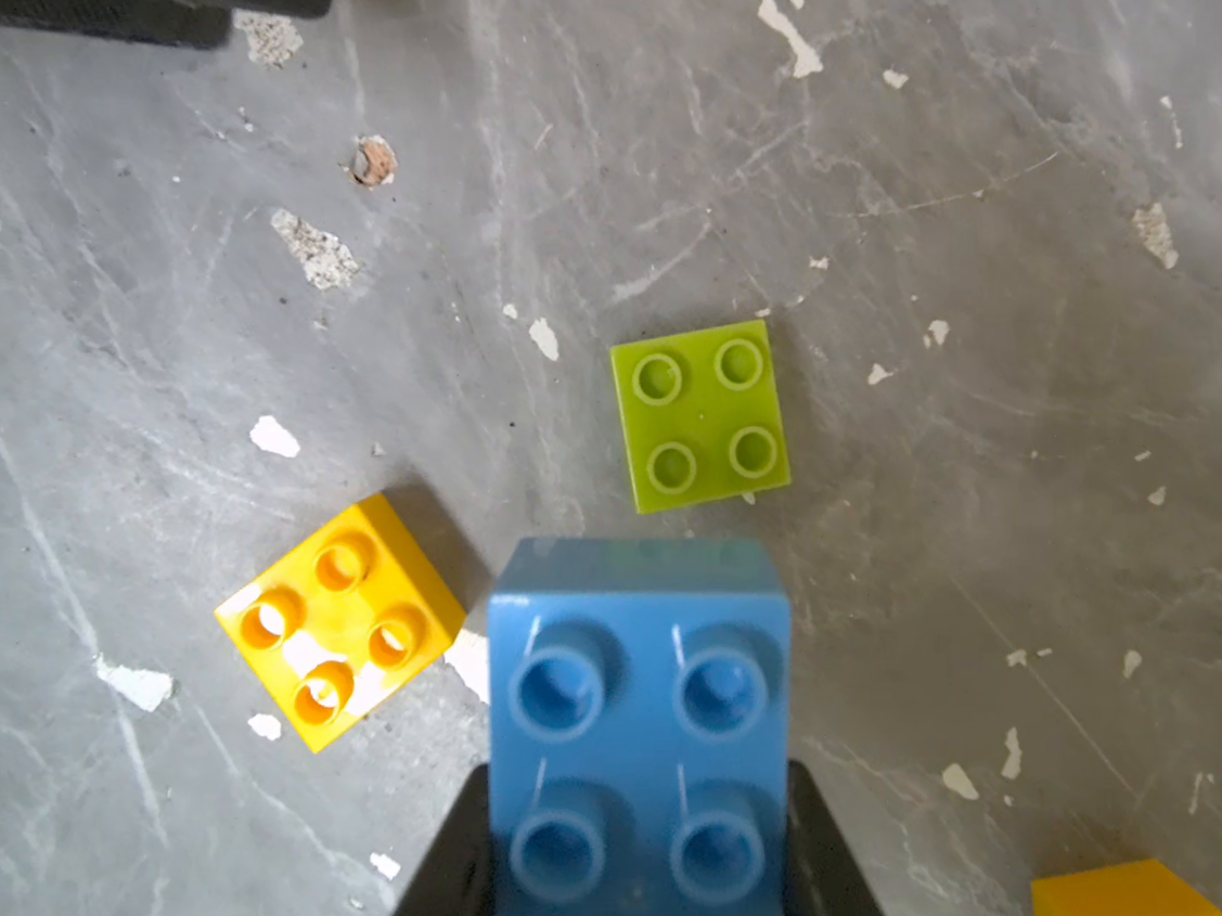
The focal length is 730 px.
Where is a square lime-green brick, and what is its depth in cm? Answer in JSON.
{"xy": [700, 413], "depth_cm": 14.4}
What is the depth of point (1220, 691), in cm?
17.7
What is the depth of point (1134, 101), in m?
0.177
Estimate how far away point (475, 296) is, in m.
0.160
